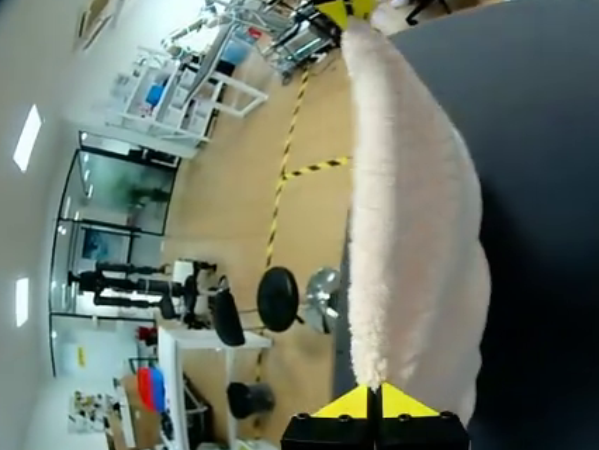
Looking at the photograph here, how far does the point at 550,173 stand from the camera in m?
0.293

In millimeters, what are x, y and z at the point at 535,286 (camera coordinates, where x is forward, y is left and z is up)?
(282, -291, -69)

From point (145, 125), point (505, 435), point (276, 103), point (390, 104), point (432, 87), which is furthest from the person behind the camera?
point (145, 125)

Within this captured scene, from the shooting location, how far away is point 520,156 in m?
0.332

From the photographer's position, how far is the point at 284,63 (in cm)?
243.8

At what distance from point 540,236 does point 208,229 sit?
2929 mm

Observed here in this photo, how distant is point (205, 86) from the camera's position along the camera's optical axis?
12.097ft

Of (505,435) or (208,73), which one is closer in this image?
(505,435)

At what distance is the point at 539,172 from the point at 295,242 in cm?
157.6

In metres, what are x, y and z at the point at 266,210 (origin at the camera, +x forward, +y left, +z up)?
(2.181, 0.244, 0.110)

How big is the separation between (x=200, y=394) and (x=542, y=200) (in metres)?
3.066

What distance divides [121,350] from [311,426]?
15.547ft

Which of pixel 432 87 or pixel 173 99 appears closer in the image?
pixel 432 87

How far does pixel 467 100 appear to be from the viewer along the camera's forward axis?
0.417 meters

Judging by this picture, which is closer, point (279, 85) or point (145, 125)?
point (279, 85)

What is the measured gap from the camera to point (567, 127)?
27.9 cm

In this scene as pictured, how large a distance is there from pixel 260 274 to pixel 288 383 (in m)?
0.766

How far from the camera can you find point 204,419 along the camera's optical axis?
2250 millimetres

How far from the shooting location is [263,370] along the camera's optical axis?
1781 mm

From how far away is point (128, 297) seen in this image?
2304mm

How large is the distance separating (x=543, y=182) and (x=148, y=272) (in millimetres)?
2790

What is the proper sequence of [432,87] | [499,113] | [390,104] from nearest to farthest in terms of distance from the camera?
[390,104] → [499,113] → [432,87]

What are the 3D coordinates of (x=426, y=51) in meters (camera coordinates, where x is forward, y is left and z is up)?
(0.510, -0.236, 0.378)
